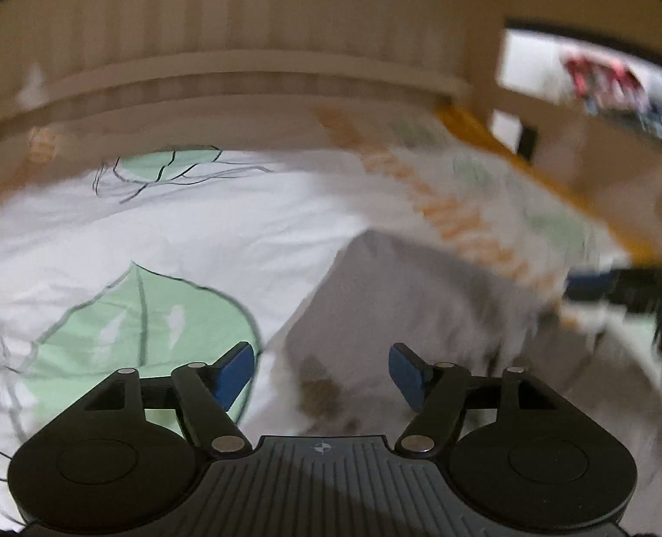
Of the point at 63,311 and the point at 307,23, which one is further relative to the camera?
the point at 307,23

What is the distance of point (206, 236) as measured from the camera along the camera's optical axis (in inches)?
13.83

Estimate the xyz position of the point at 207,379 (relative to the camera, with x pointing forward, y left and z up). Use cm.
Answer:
(9.4, 4.0, -3.6)

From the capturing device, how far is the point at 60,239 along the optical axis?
0.986ft

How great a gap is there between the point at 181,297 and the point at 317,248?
0.515 feet

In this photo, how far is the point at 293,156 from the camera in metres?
0.56

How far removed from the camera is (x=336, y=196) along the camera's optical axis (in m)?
0.45

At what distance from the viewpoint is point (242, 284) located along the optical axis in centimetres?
30.1

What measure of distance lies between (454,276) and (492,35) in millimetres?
1033

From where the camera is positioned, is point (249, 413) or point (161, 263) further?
point (161, 263)

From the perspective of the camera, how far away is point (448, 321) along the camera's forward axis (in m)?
0.25

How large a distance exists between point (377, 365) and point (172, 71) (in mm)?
874

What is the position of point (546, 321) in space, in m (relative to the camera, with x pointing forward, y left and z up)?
(0.271, -0.223, -0.053)

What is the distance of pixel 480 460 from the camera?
0.05m

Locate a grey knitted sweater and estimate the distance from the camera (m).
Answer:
[416, 299], 0.274 m

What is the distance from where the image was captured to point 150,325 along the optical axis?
24.8cm

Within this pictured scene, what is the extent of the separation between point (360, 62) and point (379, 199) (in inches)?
24.83

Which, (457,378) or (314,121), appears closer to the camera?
(457,378)
